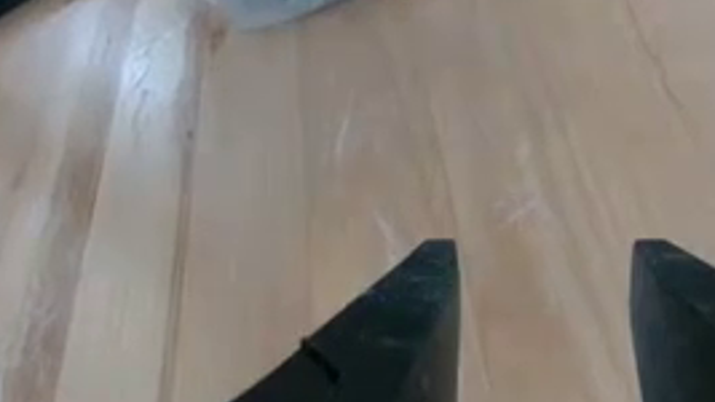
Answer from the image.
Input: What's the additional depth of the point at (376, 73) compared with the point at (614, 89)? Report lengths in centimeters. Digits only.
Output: 6.5
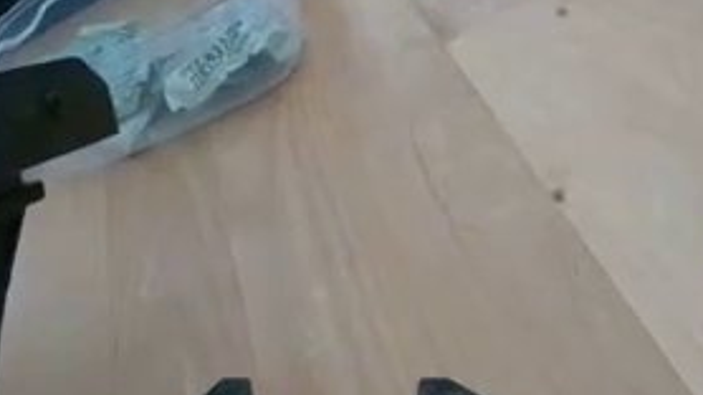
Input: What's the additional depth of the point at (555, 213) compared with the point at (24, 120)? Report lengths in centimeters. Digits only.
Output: 6.2
